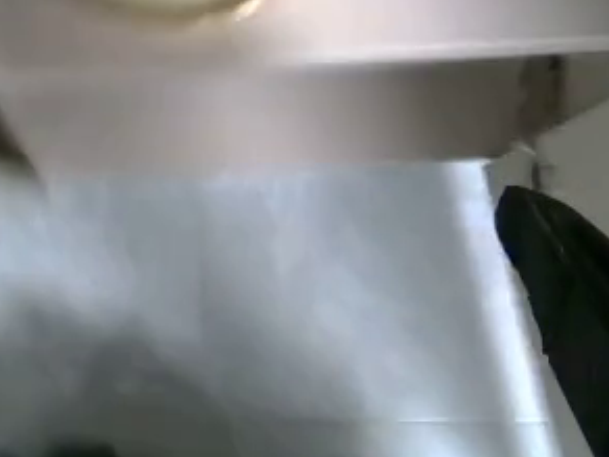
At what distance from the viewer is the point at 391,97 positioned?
55.9 cm

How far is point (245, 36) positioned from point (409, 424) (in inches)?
20.06

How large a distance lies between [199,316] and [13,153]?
0.838 ft

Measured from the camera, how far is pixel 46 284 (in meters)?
0.691

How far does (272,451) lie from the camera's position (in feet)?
2.303

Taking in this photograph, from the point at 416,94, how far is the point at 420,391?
0.307 metres

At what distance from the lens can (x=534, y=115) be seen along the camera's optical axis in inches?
20.04

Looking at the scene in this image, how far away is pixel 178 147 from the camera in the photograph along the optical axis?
21.85 inches

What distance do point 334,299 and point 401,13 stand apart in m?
0.433

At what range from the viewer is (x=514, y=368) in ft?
2.322

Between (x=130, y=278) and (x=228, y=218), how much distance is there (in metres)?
0.121

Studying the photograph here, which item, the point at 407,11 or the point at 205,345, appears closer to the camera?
the point at 407,11

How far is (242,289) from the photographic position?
2.293 feet

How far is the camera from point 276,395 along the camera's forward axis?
70.2 centimetres

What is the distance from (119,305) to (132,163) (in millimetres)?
200

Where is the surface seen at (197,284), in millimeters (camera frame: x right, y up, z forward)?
(-113, -58, 697)

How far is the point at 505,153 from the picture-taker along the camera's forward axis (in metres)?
0.552

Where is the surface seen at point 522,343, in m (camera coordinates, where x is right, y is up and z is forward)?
(0.209, -0.113, 0.712)

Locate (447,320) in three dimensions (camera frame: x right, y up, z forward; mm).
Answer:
(137, -91, 705)

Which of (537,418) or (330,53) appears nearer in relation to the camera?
(330,53)

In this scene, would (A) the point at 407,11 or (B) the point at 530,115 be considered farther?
(B) the point at 530,115
